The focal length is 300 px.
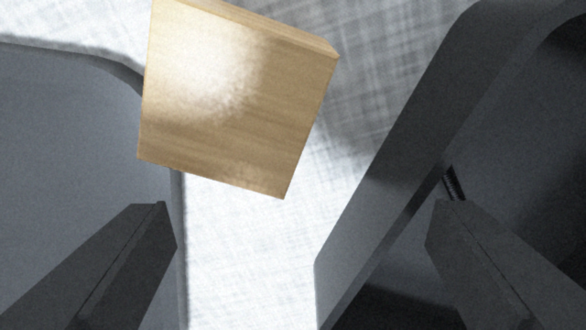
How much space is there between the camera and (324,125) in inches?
4.16

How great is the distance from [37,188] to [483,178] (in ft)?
0.560

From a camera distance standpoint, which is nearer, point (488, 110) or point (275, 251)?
point (488, 110)

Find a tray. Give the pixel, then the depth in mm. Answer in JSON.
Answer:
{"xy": [492, 170], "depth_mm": 110}

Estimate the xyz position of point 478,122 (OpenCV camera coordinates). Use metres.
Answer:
(0.043, -0.010, 0.070)

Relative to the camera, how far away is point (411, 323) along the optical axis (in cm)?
13.9

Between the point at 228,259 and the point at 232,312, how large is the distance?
0.121 feet

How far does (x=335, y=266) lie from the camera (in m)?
0.111

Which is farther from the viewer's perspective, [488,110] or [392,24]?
[392,24]

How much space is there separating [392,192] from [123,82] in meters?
0.087

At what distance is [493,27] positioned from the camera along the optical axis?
0.072m

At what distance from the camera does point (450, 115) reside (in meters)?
0.075

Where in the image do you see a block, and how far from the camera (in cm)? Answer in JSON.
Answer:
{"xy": [230, 93], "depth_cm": 6.3}

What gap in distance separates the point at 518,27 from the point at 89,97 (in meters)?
0.121

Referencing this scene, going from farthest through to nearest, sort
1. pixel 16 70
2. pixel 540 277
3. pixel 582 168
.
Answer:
pixel 582 168, pixel 16 70, pixel 540 277

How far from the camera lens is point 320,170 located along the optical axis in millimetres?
114

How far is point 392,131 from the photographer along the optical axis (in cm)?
10.4

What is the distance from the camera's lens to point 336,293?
0.103m

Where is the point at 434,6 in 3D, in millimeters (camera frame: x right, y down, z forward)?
(42, -46, 88)
